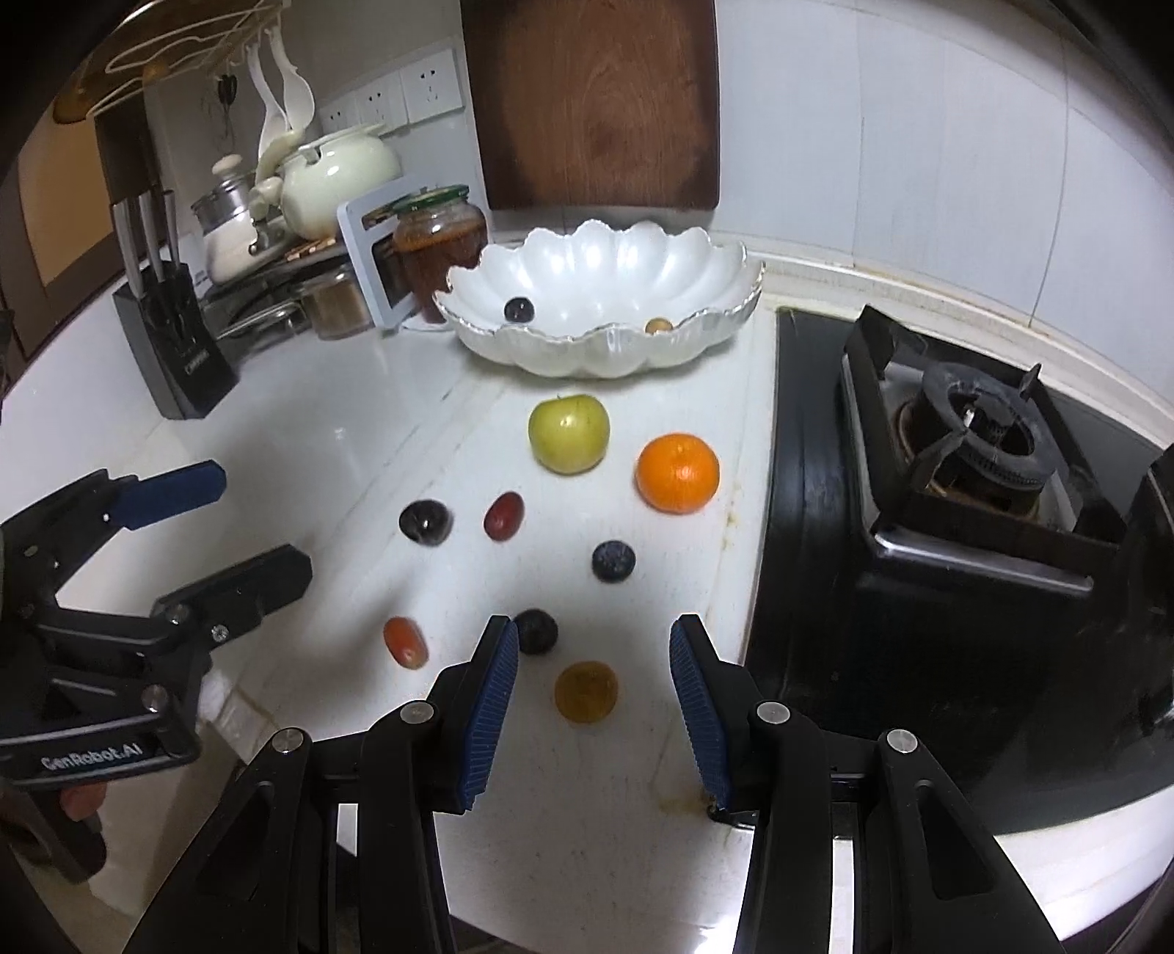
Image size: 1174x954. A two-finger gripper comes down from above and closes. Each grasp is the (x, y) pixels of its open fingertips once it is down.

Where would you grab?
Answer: [[605, 478], [750, 498]]

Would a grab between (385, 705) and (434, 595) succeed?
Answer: Yes

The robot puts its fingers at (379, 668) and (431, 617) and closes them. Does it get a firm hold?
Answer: Yes

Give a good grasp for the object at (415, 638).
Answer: [[380, 671], [440, 625]]

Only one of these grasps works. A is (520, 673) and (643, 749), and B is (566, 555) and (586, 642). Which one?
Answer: A

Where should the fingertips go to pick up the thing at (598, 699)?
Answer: [[536, 718], [641, 678]]

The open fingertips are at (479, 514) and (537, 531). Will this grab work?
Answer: Yes

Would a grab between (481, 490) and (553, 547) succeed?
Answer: Yes

